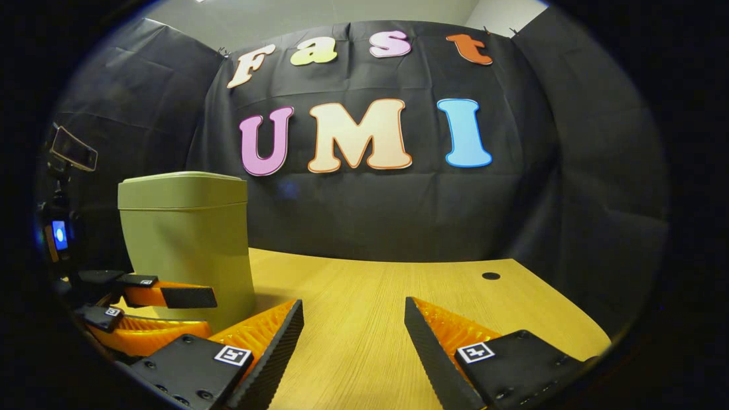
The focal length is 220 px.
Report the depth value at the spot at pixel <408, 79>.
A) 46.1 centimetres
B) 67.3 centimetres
B) 67.3 centimetres
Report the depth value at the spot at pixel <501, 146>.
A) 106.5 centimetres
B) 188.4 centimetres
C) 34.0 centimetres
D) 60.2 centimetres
D) 60.2 centimetres
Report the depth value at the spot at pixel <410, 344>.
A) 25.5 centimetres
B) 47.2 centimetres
A) 25.5 centimetres
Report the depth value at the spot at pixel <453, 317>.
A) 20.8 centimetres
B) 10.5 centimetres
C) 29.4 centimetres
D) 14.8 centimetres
B) 10.5 centimetres
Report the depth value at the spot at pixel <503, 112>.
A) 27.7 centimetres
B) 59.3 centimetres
B) 59.3 centimetres
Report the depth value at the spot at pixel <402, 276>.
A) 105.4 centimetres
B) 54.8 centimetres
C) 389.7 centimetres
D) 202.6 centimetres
B) 54.8 centimetres
